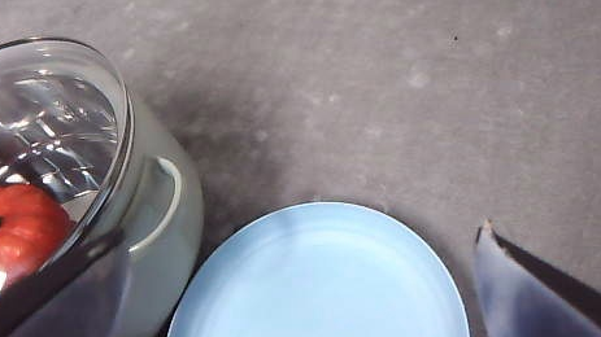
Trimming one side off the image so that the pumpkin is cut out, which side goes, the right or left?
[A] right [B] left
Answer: B
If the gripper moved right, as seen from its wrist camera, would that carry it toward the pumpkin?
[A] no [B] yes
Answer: A
